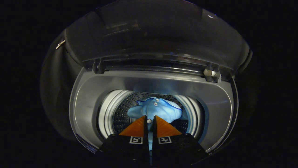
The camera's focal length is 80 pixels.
what is distance of pixel (163, 125) to the camera
Tell me briefly. Somewhere near 101 mm.
At what distance from the camera does pixel (142, 122) appear? Tell me briefly. Somewhere near 113 mm.
need distance pixel (141, 121) to pixel (138, 123)
Tell me briefly. About 8 mm.
